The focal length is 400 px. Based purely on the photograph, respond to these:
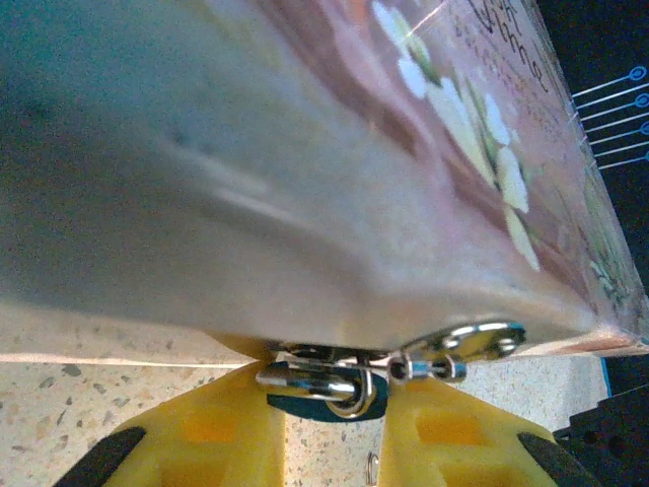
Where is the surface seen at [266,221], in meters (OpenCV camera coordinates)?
(-0.007, -0.002, 0.044)

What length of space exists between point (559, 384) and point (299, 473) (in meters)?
0.334

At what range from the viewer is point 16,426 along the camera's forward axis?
0.098 m

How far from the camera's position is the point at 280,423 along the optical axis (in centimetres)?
6.8

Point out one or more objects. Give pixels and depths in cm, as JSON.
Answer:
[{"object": "padlock", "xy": [316, 388], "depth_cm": 7.0}]

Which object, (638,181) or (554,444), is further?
(638,181)

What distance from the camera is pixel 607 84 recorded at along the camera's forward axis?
0.538 meters

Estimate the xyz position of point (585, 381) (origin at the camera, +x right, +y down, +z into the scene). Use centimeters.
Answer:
(29.8, 15.8, 44.5)

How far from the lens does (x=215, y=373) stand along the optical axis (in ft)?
0.447

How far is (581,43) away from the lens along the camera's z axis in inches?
21.85

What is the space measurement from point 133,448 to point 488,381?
0.272 meters

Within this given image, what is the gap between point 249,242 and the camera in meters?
0.045

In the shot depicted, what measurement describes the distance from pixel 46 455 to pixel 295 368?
0.259 ft

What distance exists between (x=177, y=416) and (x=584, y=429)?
15.3 centimetres

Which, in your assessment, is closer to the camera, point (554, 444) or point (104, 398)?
point (554, 444)

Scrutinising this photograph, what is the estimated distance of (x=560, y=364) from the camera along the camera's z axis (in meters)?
0.393

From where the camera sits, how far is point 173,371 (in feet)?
0.416

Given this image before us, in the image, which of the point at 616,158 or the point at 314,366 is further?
the point at 616,158
